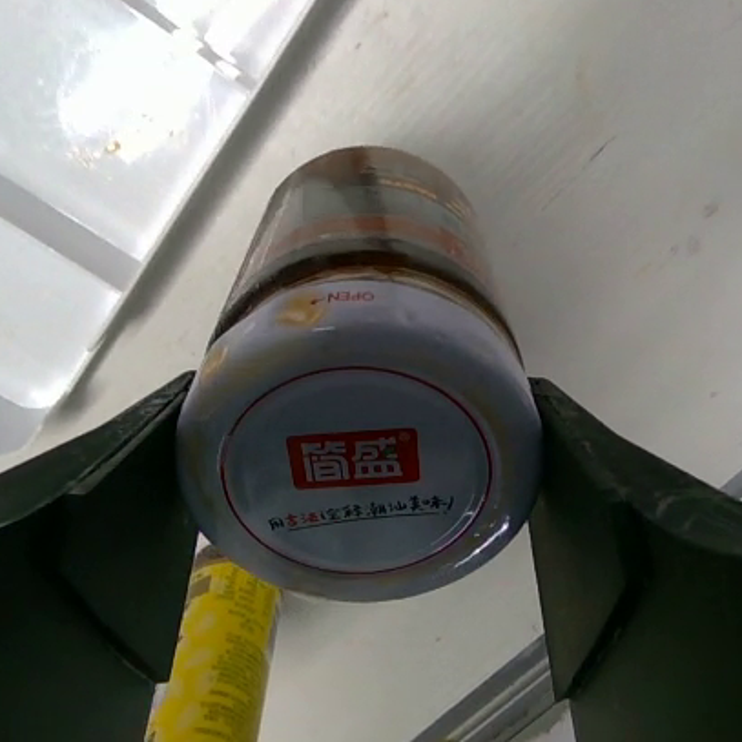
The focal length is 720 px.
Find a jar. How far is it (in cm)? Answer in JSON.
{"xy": [360, 423], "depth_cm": 11.3}
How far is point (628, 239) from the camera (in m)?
0.282
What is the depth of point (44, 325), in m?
0.274
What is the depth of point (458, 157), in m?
0.268
